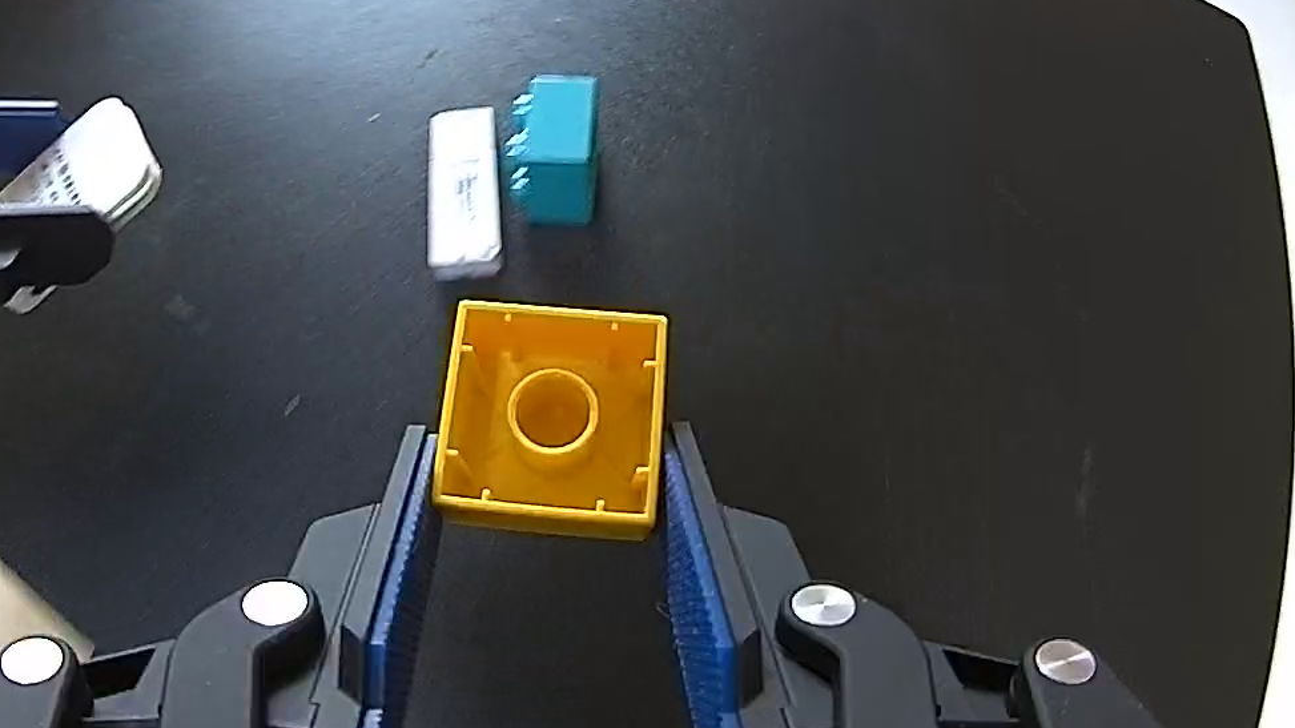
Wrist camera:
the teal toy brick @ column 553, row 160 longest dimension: 4.4 cm
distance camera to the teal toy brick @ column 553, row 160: 22.6 cm
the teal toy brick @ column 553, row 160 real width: 2.6 cm
